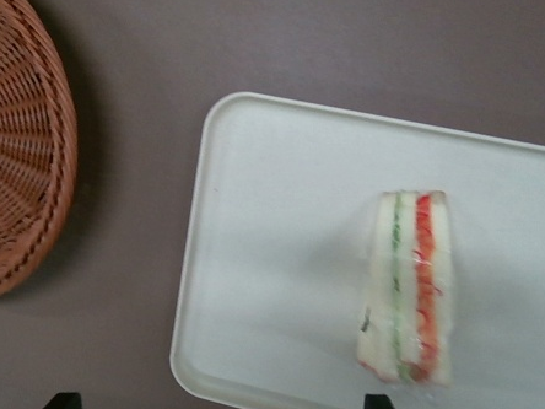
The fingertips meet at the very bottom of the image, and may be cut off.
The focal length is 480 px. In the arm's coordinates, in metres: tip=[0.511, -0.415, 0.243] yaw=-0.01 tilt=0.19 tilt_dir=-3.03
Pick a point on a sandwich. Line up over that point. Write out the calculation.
Sandwich: pixel (410, 290)
Spot straight below the gripper: (298, 256)
Error right in the image ≈ 0.085 m
Error up in the image ≈ -0.014 m
Image right, in the arm's axes = (cos(yaw), sin(yaw)) = (cos(-0.01), sin(-0.01)) = (1.000, -0.010)
Image up, in the arm's axes = (-sin(yaw), cos(yaw)) = (0.010, 1.000)
Move = error right * image right + error up * image up = 0.085 * (1.000, -0.010) + (-0.014) * (0.010, 1.000) = (0.085, -0.015) m
Target = tip + move = (0.511, -0.415) + (0.085, -0.015) = (0.596, -0.430) m
Length of the move = sqrt(0.085^2 + (-0.015)^2) = 0.086 m
Already lined up (within 0.02 m)? 0.086 >= 0.02, so no
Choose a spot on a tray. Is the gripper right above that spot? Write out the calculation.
Tray: pixel (271, 265)
Spot straight below the gripper: (298, 256)
Error right in the image ≈ -0.023 m
Error up in the image ≈ -0.008 m
Image right, in the arm's axes = (cos(yaw), sin(yaw)) = (cos(-0.01), sin(-0.01)) = (1.000, -0.010)
Image up, in the arm's axes = (-sin(yaw), cos(yaw)) = (0.010, 1.000)
Move = error right * image right + error up * image up = -0.023 * (1.000, -0.010) + (-0.008) * (0.010, 1.000) = (-0.023, -0.008) m
Target = tip + move = (0.511, -0.415) + (-0.023, -0.008) = (0.488, -0.423) m
Length of the move = sqrt((-0.023)^2 + (-0.008)^2) = 0.024 m
Lined up (within 0.02 m)? 0.024 >= 0.02, so no
